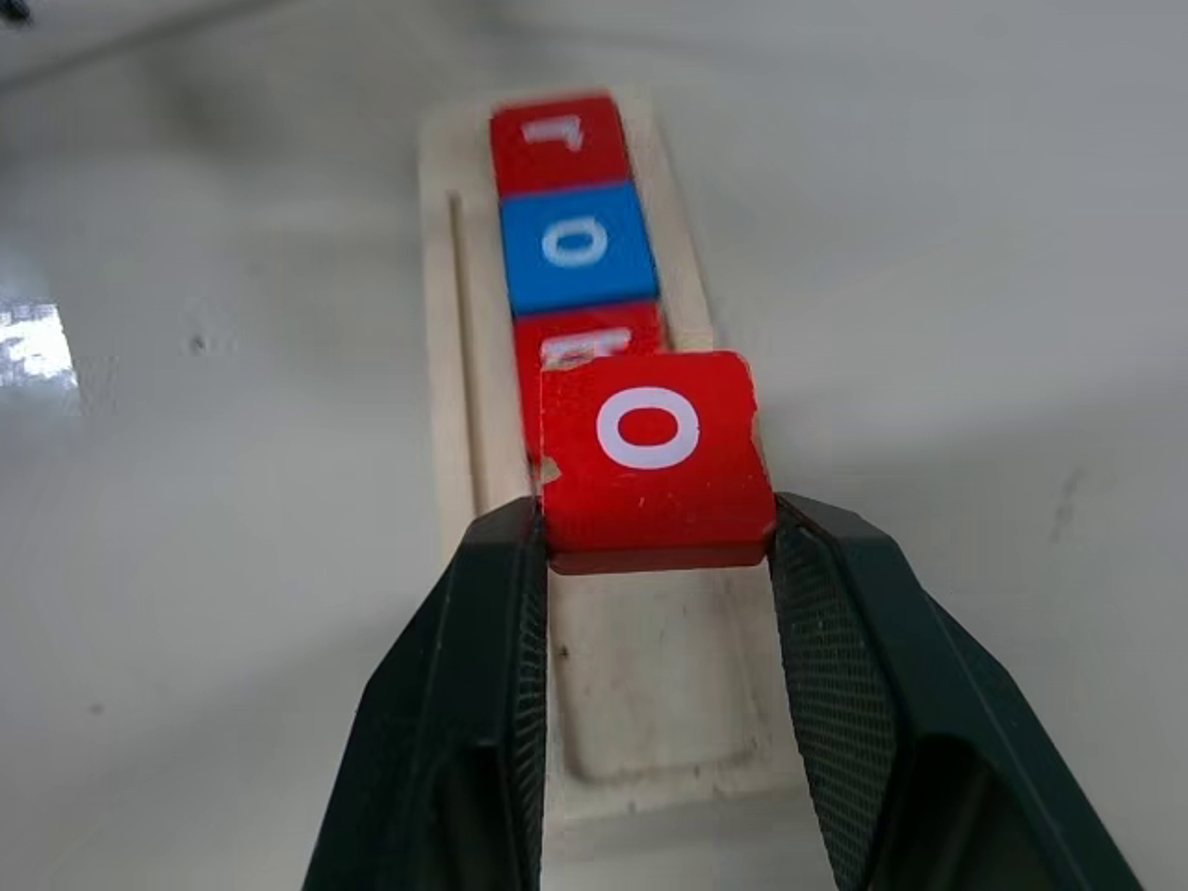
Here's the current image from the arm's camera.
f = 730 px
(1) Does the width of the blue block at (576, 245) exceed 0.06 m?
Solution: no
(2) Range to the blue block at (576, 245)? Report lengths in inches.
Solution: It's about 6.3 in away.
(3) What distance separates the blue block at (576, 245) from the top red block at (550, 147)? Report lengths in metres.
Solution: Just about 0.031 m.
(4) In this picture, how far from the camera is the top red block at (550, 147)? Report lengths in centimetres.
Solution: The camera is 17.3 cm from the top red block at (550, 147).
